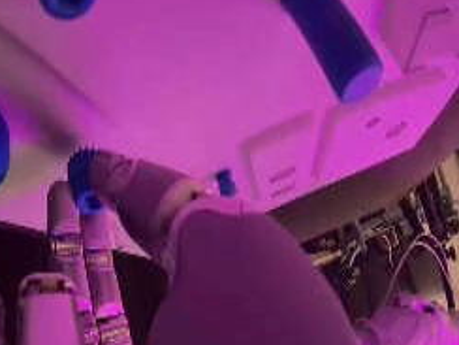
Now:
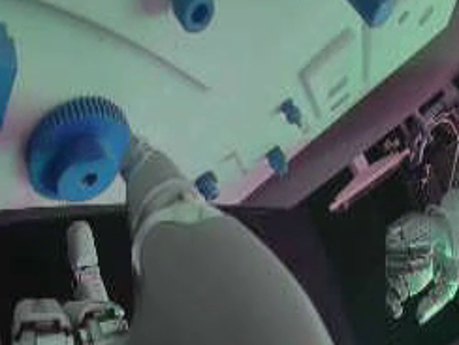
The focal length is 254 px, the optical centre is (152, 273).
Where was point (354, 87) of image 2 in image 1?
[300, 181]
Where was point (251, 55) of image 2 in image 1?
[179, 97]
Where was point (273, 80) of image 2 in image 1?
[207, 139]
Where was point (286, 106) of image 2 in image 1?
[221, 176]
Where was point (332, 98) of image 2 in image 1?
[273, 185]
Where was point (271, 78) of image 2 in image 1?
[205, 136]
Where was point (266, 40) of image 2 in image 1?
[202, 84]
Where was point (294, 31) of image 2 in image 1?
[243, 87]
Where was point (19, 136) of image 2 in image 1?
out of view
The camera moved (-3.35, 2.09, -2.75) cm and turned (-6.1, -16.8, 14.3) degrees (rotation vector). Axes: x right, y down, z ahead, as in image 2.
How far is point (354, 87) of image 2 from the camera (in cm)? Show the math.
Same point in image 1: (300, 181)
Lens distortion: too large to triangulate
Depth ~ 18.8 cm
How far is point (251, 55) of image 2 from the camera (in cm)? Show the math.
Same point in image 1: (179, 97)
Lens distortion: too large to triangulate
Depth ~ 12.1 cm
